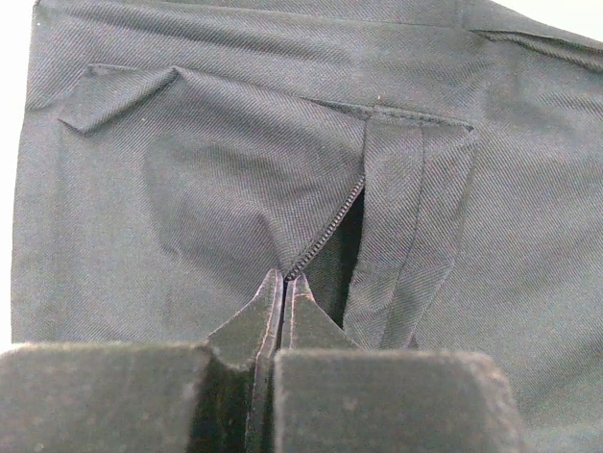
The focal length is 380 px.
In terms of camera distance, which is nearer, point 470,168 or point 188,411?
point 188,411

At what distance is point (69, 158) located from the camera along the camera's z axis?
0.694 ft

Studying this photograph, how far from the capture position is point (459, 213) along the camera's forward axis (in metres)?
0.209

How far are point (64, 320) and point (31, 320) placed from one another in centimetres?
1.7

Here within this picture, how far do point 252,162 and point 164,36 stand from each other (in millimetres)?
84

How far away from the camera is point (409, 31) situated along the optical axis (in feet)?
0.694

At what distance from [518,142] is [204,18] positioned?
0.187 metres

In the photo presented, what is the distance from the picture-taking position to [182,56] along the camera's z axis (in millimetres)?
206

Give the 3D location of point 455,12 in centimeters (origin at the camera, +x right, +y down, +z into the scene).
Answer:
(8.7, -12.0, 21.0)

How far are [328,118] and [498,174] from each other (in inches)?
3.98

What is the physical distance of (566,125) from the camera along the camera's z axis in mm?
213

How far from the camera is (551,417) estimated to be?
221 millimetres

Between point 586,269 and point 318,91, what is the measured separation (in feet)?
0.618

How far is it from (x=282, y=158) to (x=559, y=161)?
0.156 meters

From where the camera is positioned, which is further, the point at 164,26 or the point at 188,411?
the point at 164,26

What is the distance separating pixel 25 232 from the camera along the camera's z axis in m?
0.208

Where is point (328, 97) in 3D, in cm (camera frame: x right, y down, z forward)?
(1.5, -7.0, 20.6)

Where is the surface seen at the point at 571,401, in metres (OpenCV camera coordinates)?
(0.163, 0.105, 0.222)

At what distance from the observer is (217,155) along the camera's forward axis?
21.0 cm

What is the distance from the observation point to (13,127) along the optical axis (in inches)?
8.53
